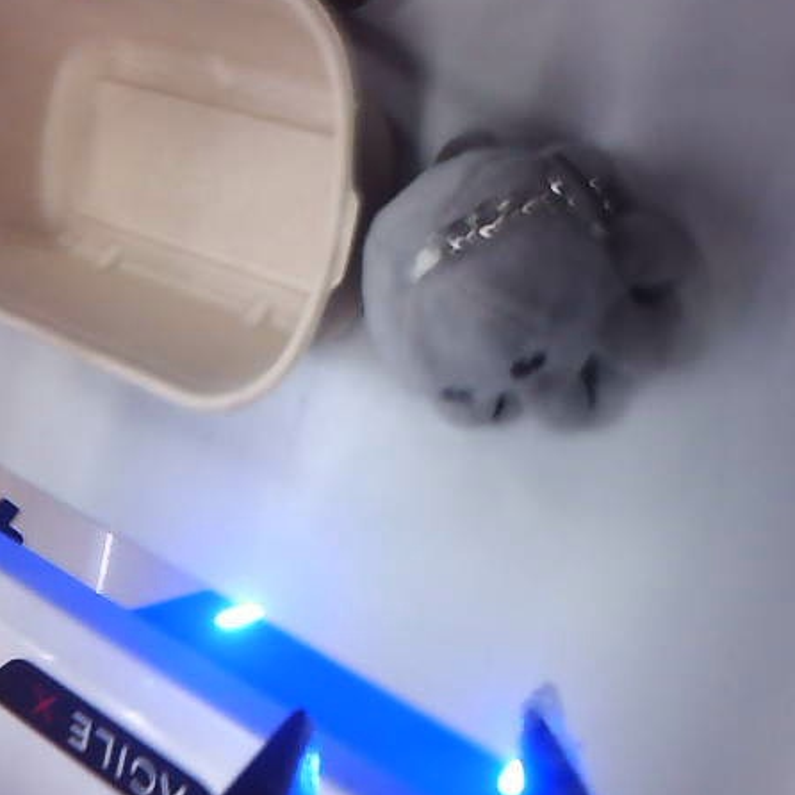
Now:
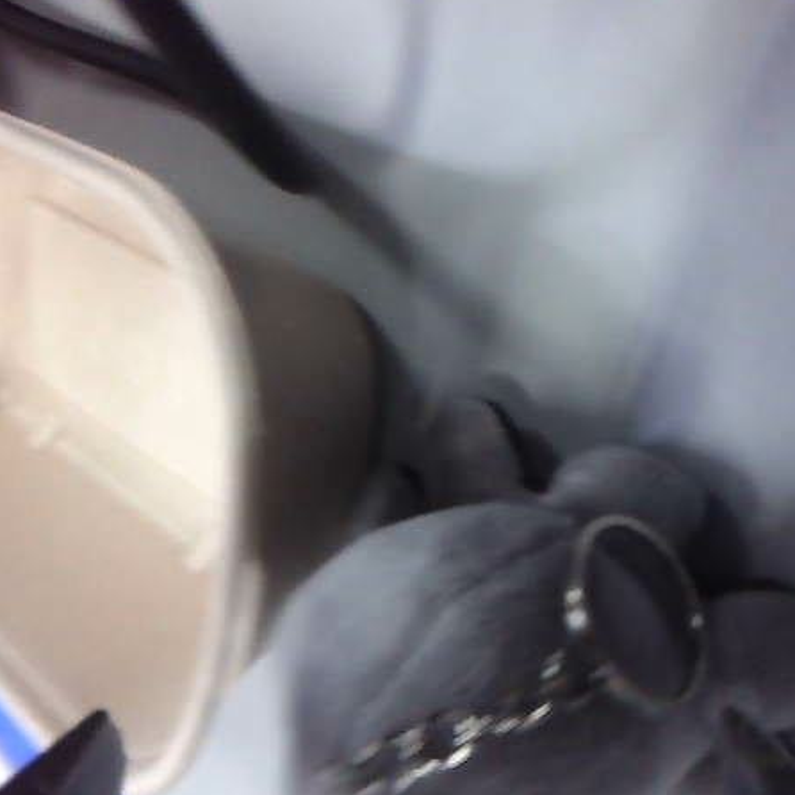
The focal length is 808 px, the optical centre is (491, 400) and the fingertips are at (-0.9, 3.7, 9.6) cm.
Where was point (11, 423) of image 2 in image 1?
[72, 257]
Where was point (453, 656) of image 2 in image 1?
[490, 184]
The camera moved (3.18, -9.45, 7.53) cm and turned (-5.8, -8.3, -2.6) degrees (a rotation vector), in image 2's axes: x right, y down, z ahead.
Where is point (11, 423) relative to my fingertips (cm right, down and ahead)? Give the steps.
Same point in image 1: (72, 257)
Lens distortion: small
Corrected for the turn = (72, 257) rotated by (5.8, 8.3, 2.6) degrees = (212, 166)
Disparity in y = 166 − 423 = -257 px
Pixels from centre = 166 − 400 = -234 px
Depth = (focal length × move down − pixels from centre × move ahead) / disparity = (808 × (-9.45) − (-234) × 7.53) / (-257) = (-7635.6 − (-1762.02)) / (-257) = -5873.58 / (-257) = 22.9 cm
Right of the camera = (x − centre x) × depth / focal length = (11 − 491) × 22.9 / 808 = -13.6 cm
Down from the camera = (y − centre y) × depth / focal length = (423 − 400) × 22.9 / 808 = 0.7 cm
From the fingertips = (right, down, depth) − fingertips = (-13.6, 0.7, 22.9) − (-0.9, 3.7, 9.6) = (-12.7, -3.0, 13.3) cm
Between the fingers? no
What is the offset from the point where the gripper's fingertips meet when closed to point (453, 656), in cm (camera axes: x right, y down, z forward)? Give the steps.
Same point in image 1: (490, 184)
Lens distortion: small
Corrected for the turn = (490, 184) rotated by (5.8, 8.3, 2.6) degrees = (622, 93)
Disparity in y = 93 − 656 = -563 px
Pixels from centre = 93 − 400 = -307 px
Depth = (focal length × move down − pixels from centre × move ahead) / disparity = (808 × (-9.45) − (-307) × 7.53) / (-563) = (-7635.6 − (-2311.71)) / (-563) = -5323.89 / (-563) = 9.5 cm
Right of the camera = (x − centre x) × depth / focal length = (453 − 491) × 9.5 / 808 = -0.4 cm
Down from the camera = (y − centre y) × depth / focal length = (656 − 400) × 9.5 / 808 = 3.0 cm
From the fingertips = (right, down, depth) − fingertips = (-0.4, 3.0, 9.5) − (-0.9, 3.7, 9.6) = (0.5, -0.7, -0.1) cm
Between the fingers? yes
